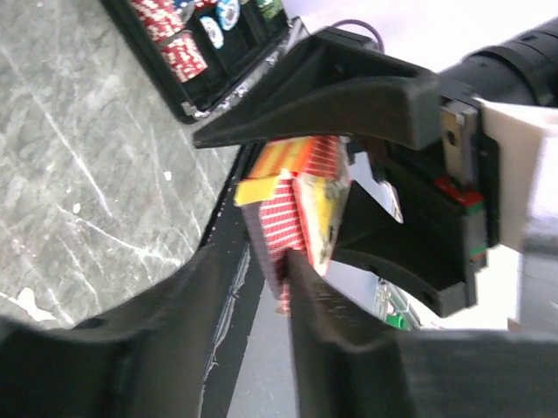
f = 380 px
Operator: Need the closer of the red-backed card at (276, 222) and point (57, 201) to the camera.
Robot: The red-backed card at (276, 222) is nearer the lens.
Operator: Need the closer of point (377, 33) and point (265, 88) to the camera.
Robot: Point (265, 88) is nearer the lens.
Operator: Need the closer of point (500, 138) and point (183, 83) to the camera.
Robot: Point (500, 138) is nearer the lens.
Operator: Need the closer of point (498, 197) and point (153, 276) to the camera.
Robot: Point (498, 197) is nearer the lens.
